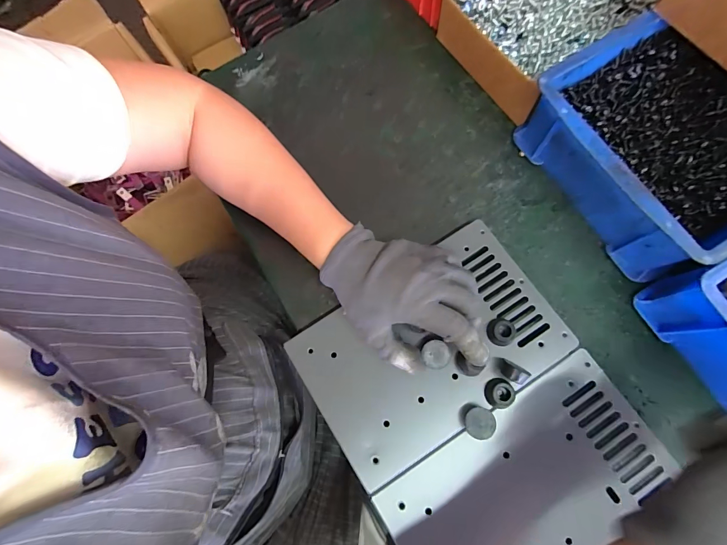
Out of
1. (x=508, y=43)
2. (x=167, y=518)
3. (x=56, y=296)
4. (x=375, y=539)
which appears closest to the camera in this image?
(x=56, y=296)

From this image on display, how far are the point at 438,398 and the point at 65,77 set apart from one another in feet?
1.167

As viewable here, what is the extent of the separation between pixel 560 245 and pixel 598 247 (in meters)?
0.036

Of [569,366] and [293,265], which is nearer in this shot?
[569,366]

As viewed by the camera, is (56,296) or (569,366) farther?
(569,366)

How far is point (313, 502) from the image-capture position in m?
0.450

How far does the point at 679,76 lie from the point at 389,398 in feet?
1.347

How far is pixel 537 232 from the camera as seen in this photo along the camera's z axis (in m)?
0.363

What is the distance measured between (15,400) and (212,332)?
0.720 feet

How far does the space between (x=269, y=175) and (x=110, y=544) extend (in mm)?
264

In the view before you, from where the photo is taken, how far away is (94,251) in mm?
224

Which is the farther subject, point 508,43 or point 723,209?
point 508,43

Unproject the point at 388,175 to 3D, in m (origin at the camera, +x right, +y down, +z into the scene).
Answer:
(0.027, -0.107, 0.388)

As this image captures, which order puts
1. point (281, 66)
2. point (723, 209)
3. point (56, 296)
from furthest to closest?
point (281, 66) → point (723, 209) → point (56, 296)

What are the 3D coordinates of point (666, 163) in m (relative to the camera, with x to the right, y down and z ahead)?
(0.285, -0.102, 0.333)

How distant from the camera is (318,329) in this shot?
1.103ft

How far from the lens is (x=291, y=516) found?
1.423ft

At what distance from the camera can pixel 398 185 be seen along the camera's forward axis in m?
0.385

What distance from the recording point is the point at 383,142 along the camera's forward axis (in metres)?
0.397

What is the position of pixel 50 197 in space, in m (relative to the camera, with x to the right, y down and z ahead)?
(-0.182, -0.043, 0.206)

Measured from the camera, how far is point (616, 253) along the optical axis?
0.341 metres

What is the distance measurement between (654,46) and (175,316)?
49.2 cm

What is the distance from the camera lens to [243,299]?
45.3 cm
